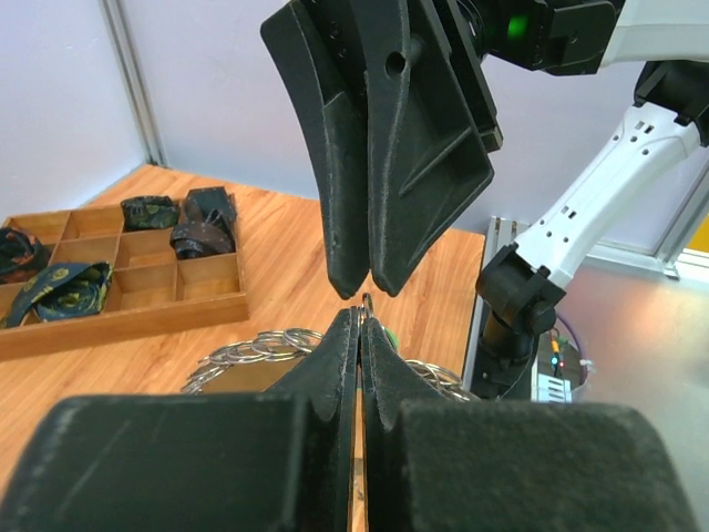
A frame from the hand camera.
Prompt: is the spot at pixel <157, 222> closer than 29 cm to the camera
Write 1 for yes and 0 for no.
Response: 0

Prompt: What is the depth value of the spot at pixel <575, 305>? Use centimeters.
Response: 64.3 cm

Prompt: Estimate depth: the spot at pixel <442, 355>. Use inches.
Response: 22.2 in

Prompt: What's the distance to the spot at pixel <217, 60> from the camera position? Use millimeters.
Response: 774 mm

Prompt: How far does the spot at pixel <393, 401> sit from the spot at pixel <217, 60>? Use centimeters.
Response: 84.7 cm

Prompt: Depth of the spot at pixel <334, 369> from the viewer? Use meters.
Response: 0.093 m

